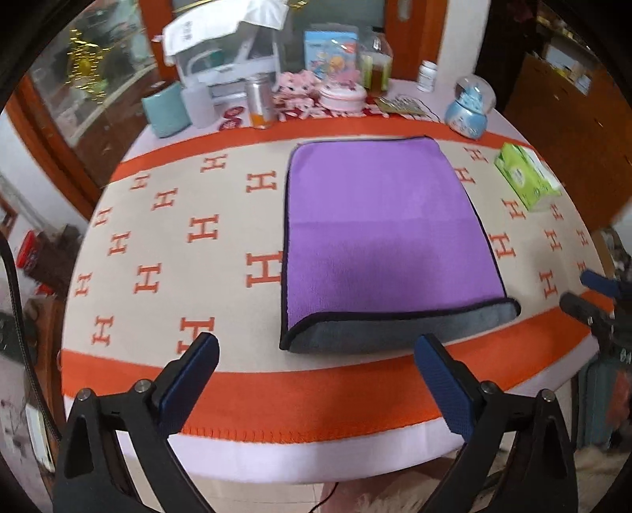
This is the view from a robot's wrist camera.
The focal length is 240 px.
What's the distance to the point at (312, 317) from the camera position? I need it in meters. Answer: 0.227
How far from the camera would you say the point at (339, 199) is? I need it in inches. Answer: 12.7
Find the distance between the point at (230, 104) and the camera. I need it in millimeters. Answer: 496
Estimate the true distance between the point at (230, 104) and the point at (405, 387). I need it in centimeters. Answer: 68.4
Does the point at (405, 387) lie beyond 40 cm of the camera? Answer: No.
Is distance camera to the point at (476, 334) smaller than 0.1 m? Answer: No.
